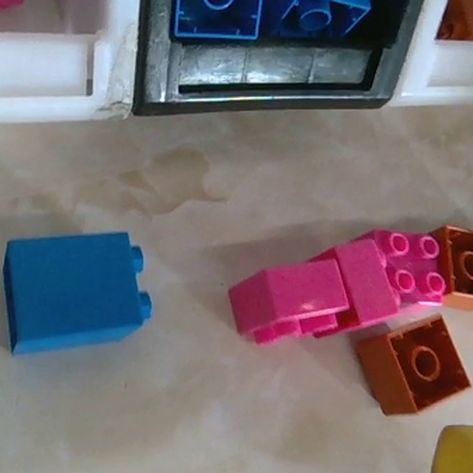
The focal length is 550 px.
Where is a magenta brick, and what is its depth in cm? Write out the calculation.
Pixel: (294, 301)
Edges: (233, 312), (344, 290)
Apparent size = √((344 - 233)² + (312 - 290)²) = 113 px
Physical size ≈ 4.2 cm
Distance = focal length · physical size / apparent size = 550 · 4.2 / 113 = 20.4 cm
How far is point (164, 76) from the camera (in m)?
0.194
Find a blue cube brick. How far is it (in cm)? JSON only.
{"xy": [72, 287], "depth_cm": 16.9}
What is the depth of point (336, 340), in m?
0.231
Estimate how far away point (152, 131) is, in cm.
23.2
